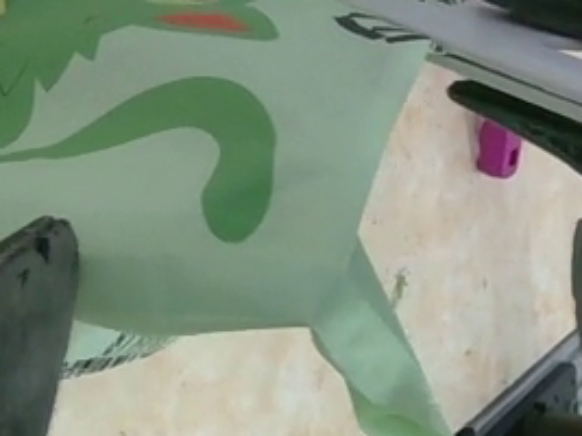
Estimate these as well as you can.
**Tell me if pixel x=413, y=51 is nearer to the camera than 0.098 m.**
nope

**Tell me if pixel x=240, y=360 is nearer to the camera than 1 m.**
yep

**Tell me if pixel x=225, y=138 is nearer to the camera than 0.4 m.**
yep

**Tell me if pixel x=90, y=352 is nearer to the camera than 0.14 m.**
nope

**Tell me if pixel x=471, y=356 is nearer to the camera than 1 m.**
yep

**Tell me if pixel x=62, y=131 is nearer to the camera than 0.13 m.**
nope

